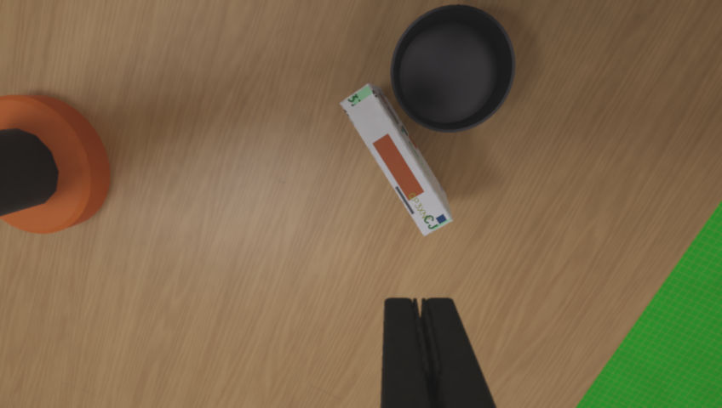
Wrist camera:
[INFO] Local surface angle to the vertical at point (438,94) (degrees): 90°
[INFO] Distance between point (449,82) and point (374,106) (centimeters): 6.3 cm
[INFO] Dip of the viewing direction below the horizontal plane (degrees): 74°
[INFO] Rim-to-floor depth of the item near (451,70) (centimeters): 2.9 cm
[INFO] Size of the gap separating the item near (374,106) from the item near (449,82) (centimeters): 0.6 cm
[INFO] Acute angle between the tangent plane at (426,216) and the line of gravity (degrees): 90°
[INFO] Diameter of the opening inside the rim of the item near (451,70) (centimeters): 5.6 cm
